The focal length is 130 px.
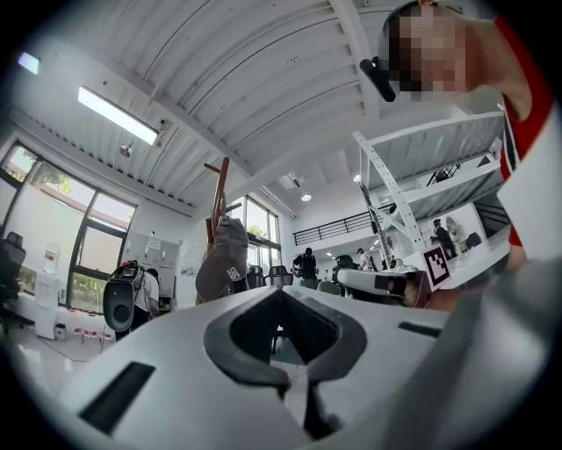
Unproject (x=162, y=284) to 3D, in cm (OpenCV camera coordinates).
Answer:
(-198.0, 102.3, 166.6)

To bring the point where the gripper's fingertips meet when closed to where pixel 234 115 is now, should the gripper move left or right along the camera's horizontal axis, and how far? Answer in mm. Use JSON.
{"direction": "left", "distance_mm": 567}

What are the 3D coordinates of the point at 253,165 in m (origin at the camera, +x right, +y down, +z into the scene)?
(-0.458, -0.952, 2.059)

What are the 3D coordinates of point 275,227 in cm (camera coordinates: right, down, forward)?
(-28.0, 18.3, 631.6)

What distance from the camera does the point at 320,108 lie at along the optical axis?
1279 mm

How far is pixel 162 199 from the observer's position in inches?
87.21

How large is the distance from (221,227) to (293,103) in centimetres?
165.2

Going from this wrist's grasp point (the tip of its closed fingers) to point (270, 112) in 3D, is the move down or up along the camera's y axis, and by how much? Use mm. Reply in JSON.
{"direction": "up", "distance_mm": 1368}

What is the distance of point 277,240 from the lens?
6201 millimetres

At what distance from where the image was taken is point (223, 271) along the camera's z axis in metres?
0.339

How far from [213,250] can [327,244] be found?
626.0 cm

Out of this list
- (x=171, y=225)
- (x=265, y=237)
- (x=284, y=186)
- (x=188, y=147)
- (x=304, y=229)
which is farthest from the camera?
(x=304, y=229)

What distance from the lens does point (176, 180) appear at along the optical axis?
2034 millimetres

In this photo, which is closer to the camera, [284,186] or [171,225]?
[171,225]

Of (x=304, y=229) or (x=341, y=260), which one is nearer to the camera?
(x=341, y=260)

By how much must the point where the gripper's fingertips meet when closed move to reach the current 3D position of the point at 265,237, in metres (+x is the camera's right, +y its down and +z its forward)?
(-0.660, 0.552, 5.409)

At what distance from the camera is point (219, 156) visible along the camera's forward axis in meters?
1.594

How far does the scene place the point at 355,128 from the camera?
1327mm

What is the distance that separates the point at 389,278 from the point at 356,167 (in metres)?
4.341

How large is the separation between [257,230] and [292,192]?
2.085 meters

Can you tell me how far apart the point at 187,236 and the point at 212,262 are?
10.008ft

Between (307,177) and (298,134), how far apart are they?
107.25 inches

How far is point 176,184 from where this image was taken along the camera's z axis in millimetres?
2109

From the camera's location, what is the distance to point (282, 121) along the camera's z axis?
1.427m

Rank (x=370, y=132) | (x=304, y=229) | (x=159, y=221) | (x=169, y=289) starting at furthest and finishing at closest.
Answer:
(x=304, y=229) → (x=159, y=221) → (x=169, y=289) → (x=370, y=132)

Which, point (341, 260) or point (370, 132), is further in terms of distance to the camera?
point (341, 260)

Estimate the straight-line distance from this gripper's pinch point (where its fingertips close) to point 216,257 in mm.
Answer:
298
